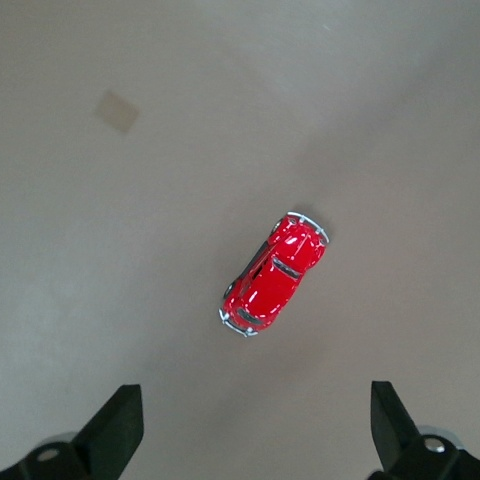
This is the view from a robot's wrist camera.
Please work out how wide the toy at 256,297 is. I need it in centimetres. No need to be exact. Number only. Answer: 5
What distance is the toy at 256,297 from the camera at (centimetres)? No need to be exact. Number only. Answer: 32
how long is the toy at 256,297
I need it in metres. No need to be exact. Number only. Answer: 0.12
